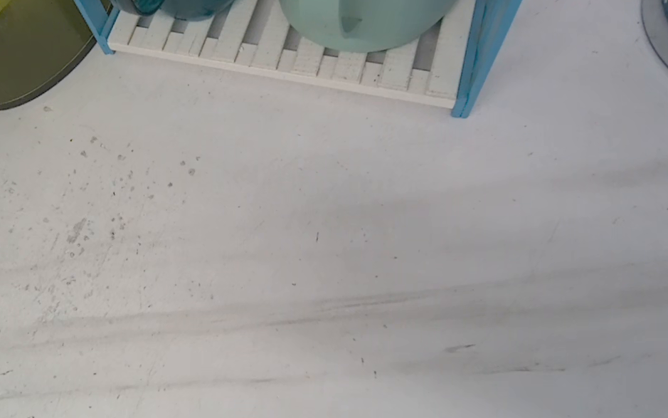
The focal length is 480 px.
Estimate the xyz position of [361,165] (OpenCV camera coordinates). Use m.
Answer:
(0.015, -0.028, 0.344)

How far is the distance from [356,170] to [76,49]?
0.853 feet

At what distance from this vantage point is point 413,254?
1.052 feet

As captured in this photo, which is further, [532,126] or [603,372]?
[532,126]

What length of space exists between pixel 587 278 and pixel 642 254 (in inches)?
1.28

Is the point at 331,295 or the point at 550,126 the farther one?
the point at 550,126

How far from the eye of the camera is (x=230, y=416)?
0.926ft

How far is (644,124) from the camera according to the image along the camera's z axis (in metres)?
0.353

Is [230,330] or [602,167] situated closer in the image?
[230,330]

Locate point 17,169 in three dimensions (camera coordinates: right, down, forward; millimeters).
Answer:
(-258, -31, 344)

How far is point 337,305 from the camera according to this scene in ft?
1.011

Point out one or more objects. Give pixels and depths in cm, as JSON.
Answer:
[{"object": "bottom shelf", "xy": [291, 55], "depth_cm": 36.0}, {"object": "bare tabletop", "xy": [218, 264], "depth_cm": 31.7}]

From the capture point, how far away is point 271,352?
29.7cm

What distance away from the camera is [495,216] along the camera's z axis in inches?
13.00

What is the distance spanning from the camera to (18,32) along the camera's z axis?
0.375 meters

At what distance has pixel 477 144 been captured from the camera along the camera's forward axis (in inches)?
13.71

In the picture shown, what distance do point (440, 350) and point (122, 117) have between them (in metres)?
0.279

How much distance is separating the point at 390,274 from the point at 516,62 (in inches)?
6.67
